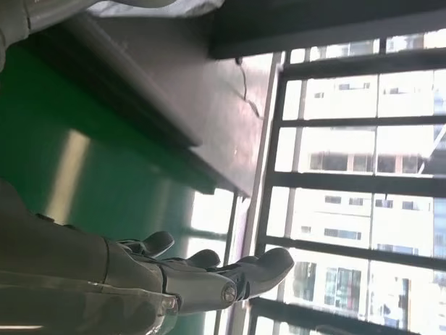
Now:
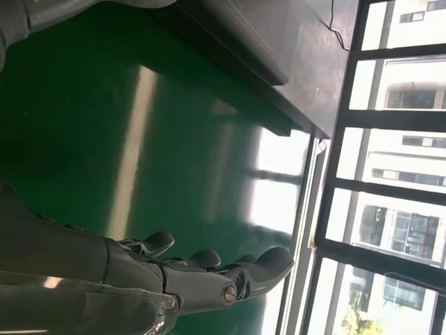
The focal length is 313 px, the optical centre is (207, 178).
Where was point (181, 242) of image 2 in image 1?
hidden
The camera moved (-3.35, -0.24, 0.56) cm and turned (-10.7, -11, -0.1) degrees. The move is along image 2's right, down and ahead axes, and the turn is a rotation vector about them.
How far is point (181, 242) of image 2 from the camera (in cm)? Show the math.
In image 1: hidden, so can't triangulate
Estimated depth ≈ 42.9 cm
